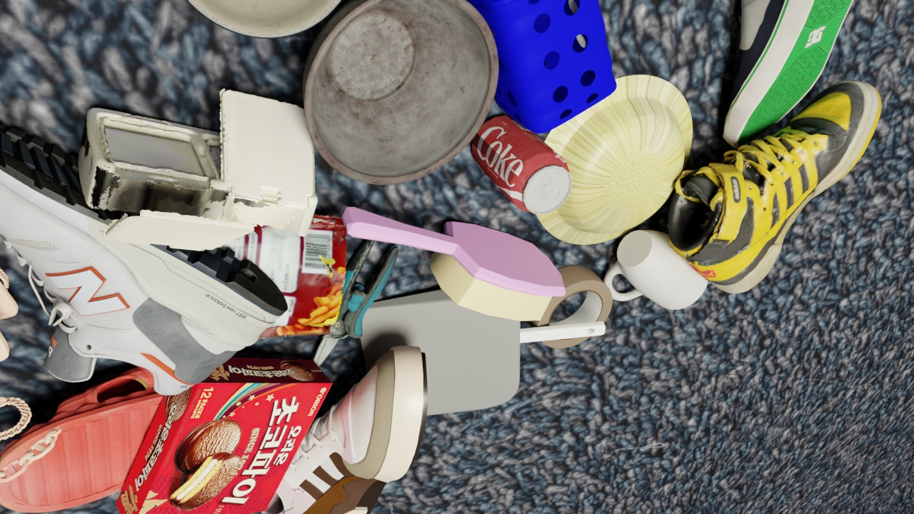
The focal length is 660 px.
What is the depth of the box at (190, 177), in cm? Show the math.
Opposite edges: (82, 189), (313, 156)
Actual span across the line of sight ~ 14.7 cm
Apparent span = sqrt((313 - 82)**2 + (189 - 156)**2) = 233 px
Distance from the camera = focal length * actual span / apparent span = 660 * 14.7 / 233 = 41.6 cm
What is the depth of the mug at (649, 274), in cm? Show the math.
Opposite edges: (604, 281), (708, 281)
Actual span across the line of sight ~ 11.4 cm
Apparent span = 708 - 604 = 104 px
Distance from the camera = focal length * actual span / apparent span = 660 * 11.4 / 104 = 72.3 cm
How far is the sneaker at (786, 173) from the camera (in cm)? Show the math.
Opposite edges: (860, 81), (703, 276)
Actual span across the line of sight ~ 24.4 cm
Apparent span = sqrt((860 - 703)**2 + (276 - 81)**2) = 250 px
Distance from the camera = focal length * actual span / apparent span = 660 * 24.4 / 250 = 64.4 cm
